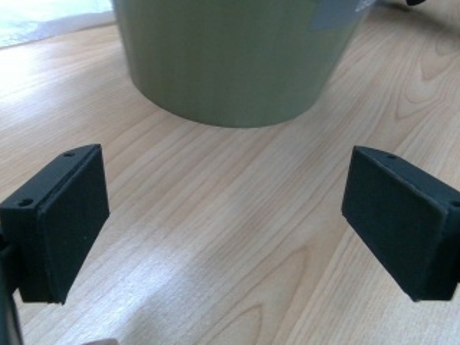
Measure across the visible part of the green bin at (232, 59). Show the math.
True size ≈ 13.9 cm
Edge pixels: (128, 63), (335, 63)
Apparent size = 335 − 128 = 207 px
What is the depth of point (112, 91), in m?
0.227
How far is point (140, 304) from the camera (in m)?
0.139
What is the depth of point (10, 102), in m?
0.212
